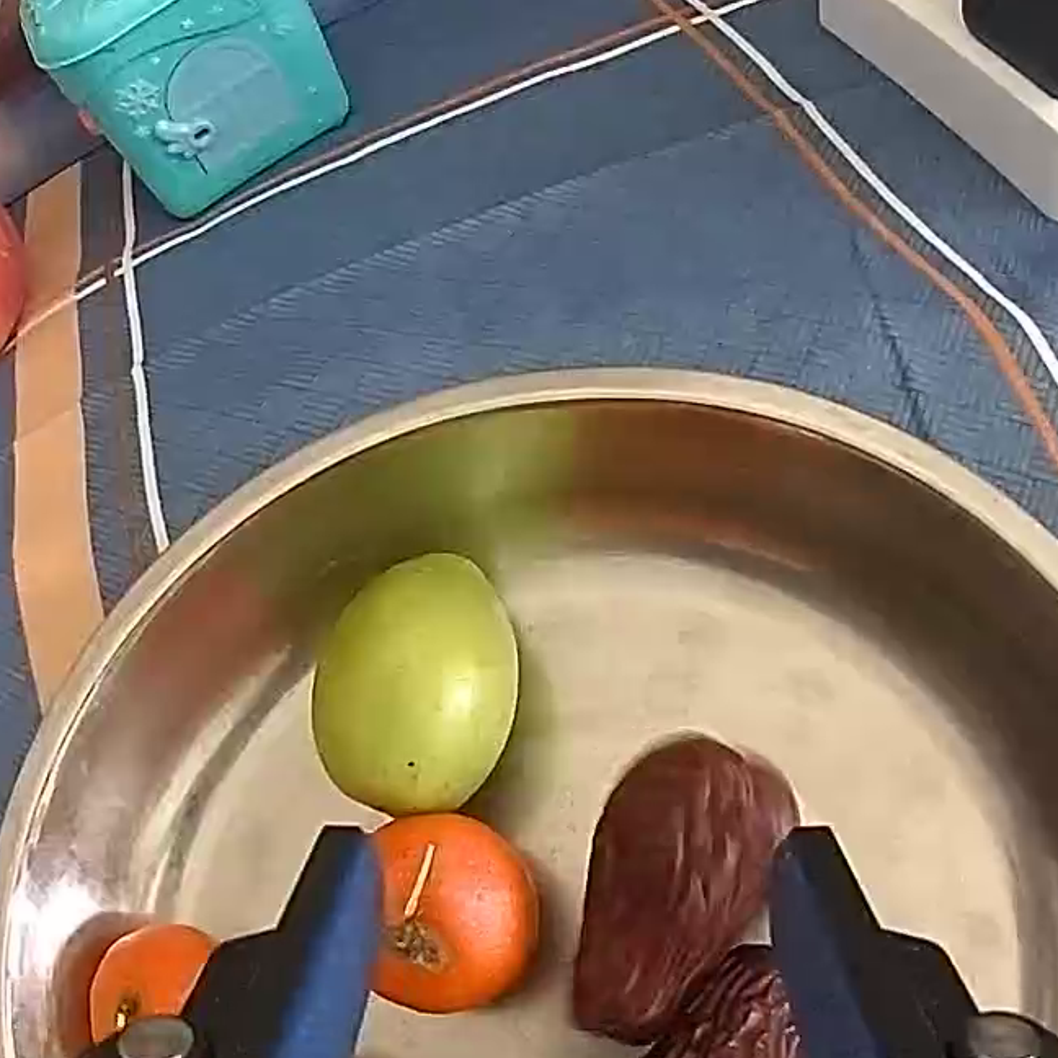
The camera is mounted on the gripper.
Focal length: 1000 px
between the green fruit at (413, 686) and the teal toy box which is further from camera

The teal toy box

Wider than 9 cm? I mean the green fruit at (413, 686). True or false?

False

Could you tell me the width of the wrinkled dark date at (696, 818) (cm)?

2.9 cm

